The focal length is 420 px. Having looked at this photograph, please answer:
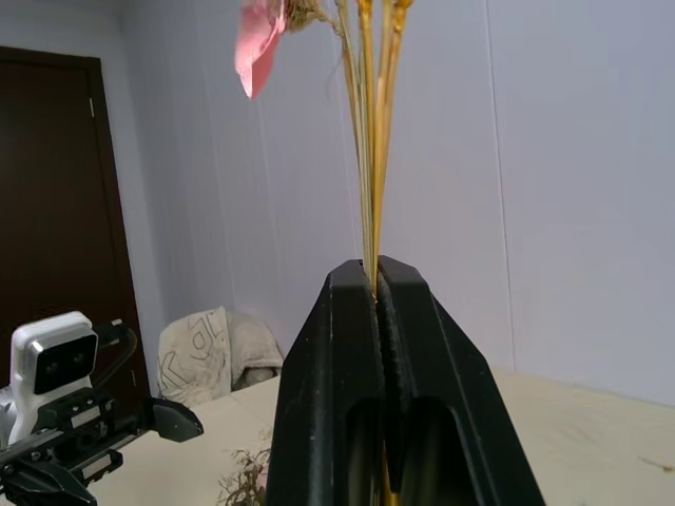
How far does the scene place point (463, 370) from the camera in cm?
6.2

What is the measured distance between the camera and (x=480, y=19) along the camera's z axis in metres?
0.657

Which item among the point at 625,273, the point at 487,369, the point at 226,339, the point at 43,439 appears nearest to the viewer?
the point at 487,369

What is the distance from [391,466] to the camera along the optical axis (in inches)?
2.49

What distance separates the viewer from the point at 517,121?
25.40 inches

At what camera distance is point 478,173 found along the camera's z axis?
2.334 ft

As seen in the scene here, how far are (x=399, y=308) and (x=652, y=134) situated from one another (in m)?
0.618

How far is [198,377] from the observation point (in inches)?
48.64

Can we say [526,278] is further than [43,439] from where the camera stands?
Yes

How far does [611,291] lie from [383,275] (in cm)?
63.9

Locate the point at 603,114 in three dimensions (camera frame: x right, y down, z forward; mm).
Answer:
(366, -186, 556)

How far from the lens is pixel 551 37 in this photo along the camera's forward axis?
586 mm

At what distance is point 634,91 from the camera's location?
1.726 feet

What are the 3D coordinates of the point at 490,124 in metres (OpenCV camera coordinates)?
(0.260, -0.208, 0.679)

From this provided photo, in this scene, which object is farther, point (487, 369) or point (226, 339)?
point (226, 339)

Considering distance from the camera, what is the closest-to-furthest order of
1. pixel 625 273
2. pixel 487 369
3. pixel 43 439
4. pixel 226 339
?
1. pixel 487 369
2. pixel 43 439
3. pixel 625 273
4. pixel 226 339

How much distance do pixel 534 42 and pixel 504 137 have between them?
0.455 ft

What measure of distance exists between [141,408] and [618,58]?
66.8 centimetres

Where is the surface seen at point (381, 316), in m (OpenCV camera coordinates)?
(0.009, 0.012, 0.076)

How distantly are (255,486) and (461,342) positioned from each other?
1.510 ft

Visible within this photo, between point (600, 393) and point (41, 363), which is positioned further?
point (600, 393)

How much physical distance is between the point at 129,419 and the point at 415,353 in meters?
0.310

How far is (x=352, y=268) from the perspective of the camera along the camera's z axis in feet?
0.279
